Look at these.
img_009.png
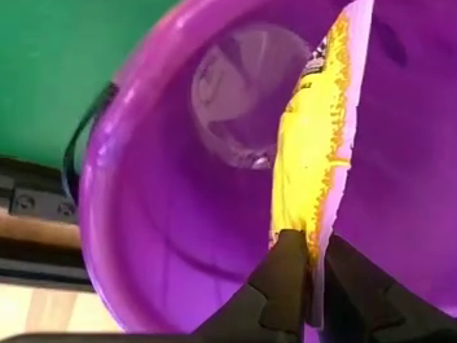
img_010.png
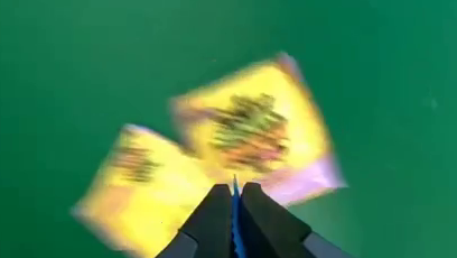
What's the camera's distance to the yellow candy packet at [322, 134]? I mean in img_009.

9.9 cm

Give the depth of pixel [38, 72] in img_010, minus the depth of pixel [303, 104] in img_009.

9.8 cm

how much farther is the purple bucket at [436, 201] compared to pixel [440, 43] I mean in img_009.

3.2 cm

